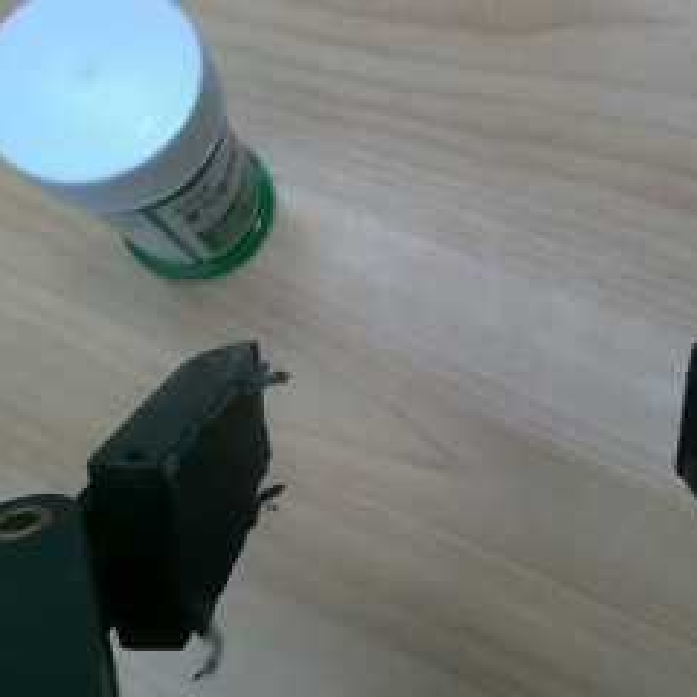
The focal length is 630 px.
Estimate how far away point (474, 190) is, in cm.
16.0
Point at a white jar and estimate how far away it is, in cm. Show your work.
Pixel: (97, 79)
Edges: (79, 204), (199, 39)
Size in pixels = √((199 − 79)² + (204 − 39)²) = 204 px
Actual size ≈ 3.5 cm
Distance = focal length × actual size / size in pixels = 630 × 3.5 / 204 = 10.8 cm
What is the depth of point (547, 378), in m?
0.149
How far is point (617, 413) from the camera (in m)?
0.147
